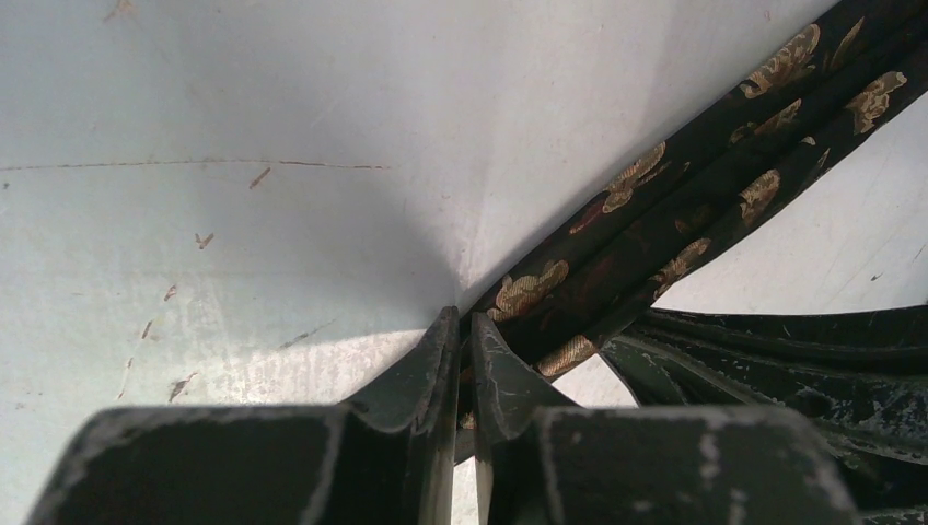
the fabric located at (x=714, y=181) left/right of gripper = right
the fabric located at (x=714, y=181) ahead of fingertips along the approach axis (cm) = 4.5
